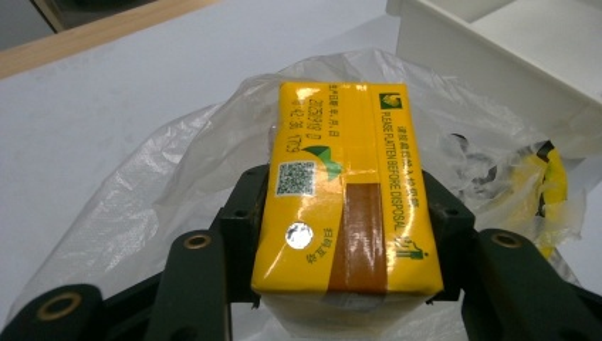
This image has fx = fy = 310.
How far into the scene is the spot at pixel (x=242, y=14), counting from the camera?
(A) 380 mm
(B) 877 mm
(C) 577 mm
A
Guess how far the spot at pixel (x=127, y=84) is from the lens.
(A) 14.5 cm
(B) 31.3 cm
B
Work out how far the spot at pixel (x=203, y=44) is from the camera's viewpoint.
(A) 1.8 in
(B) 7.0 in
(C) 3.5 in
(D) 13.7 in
D
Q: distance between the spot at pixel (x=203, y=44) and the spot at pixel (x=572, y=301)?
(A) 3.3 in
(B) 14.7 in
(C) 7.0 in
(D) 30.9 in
B
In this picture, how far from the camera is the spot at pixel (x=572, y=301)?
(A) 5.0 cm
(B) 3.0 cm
A
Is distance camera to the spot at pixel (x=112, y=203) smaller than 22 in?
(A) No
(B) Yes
B
